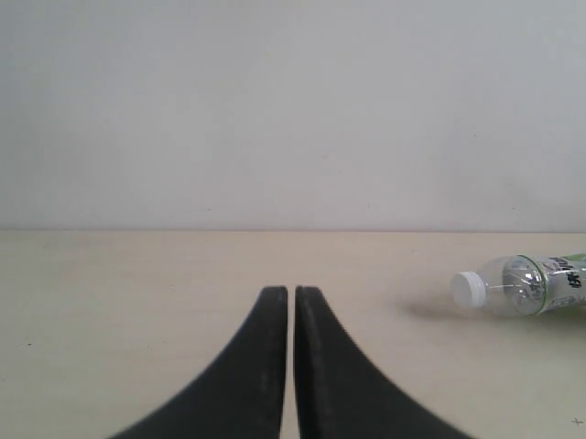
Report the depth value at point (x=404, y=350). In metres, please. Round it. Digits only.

0.46

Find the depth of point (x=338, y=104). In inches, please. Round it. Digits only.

26

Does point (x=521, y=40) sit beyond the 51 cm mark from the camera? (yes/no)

Yes

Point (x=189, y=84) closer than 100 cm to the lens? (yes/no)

Yes

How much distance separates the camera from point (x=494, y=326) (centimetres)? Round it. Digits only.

51

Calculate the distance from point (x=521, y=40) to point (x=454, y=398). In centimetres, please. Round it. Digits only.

50

